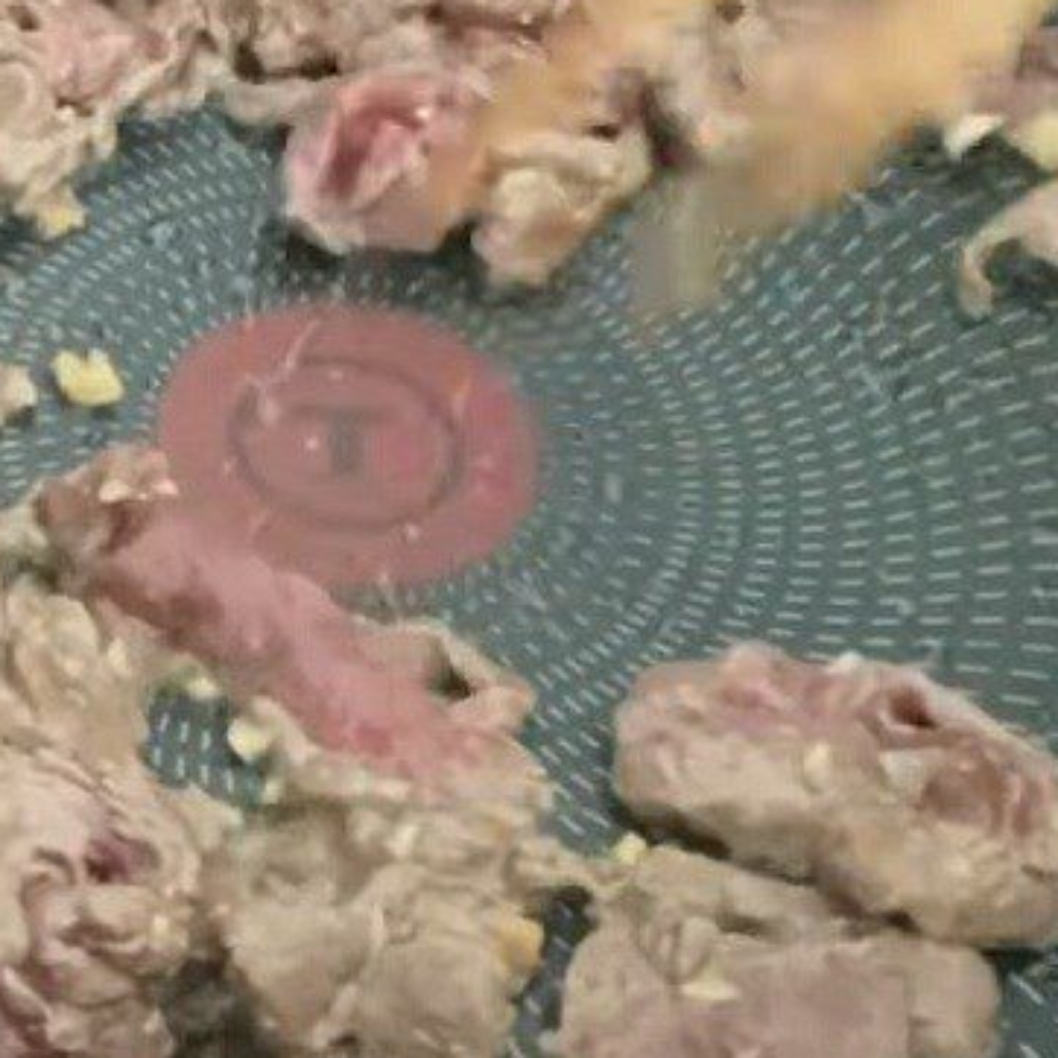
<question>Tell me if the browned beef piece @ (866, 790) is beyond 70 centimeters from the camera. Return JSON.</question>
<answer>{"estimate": false}</answer>
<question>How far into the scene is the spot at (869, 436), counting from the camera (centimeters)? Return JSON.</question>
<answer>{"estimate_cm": 55}</answer>
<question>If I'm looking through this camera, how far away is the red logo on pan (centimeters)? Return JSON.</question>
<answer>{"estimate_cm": 54}</answer>
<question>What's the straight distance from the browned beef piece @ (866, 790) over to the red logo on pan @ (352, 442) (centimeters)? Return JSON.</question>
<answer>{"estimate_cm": 9}</answer>
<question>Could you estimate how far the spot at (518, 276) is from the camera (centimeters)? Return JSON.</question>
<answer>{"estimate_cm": 56}</answer>
